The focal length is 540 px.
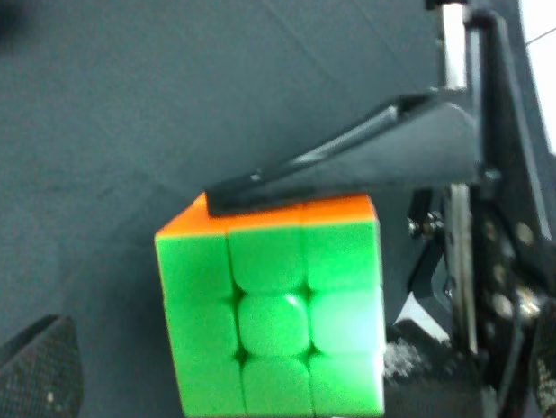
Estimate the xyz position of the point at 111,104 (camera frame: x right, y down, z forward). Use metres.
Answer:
(-0.080, -0.050, 0.264)

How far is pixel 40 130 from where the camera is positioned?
239 millimetres

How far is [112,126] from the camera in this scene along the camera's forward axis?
26.2cm

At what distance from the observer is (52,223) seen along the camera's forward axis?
23.6 centimetres

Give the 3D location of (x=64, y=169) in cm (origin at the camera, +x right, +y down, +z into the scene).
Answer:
(-9.4, -1.7, 24.3)

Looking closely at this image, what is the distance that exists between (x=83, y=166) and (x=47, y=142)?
18 millimetres

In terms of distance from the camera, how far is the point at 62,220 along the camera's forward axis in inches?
9.39

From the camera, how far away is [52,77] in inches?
9.76

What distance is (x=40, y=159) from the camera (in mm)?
237

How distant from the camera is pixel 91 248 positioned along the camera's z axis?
0.800 feet

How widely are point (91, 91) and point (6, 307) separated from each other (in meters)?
0.104

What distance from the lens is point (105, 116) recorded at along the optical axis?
0.261 m

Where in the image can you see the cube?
(279, 319)
